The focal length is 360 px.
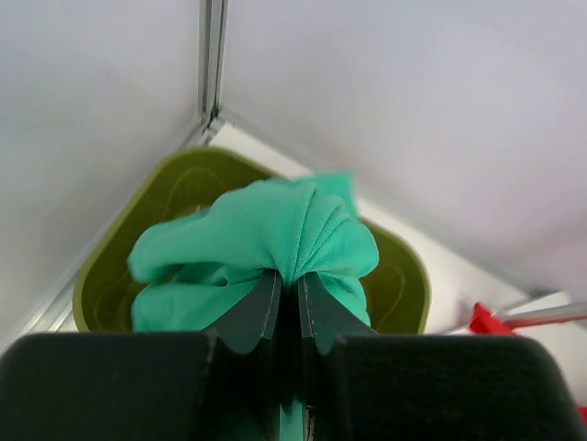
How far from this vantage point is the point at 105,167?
1.637 feet

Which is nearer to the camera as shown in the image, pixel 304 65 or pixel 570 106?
pixel 570 106

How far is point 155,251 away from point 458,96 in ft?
1.53

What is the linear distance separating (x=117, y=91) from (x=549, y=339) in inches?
33.06

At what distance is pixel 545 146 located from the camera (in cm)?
47.9

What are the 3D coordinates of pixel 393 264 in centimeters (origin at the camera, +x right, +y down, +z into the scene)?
(13.8, 5.3, 50.8)

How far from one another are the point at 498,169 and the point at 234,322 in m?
0.57

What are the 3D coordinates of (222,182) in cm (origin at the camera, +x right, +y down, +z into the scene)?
(-10.5, -6.3, 51.6)

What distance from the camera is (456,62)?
1.447 ft

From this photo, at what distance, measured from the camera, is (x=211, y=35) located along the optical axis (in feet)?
1.79

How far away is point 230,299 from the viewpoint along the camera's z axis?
0.14m

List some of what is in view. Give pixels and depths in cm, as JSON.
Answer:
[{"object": "green cloth", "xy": [267, 231], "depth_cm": 13.2}]

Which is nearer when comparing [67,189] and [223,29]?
[67,189]

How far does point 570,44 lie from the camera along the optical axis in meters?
0.38

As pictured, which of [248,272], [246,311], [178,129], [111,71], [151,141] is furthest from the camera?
[178,129]

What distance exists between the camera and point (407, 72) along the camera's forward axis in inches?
18.90

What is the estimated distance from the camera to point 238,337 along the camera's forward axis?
7.3 centimetres

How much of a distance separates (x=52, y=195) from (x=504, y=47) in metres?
0.55
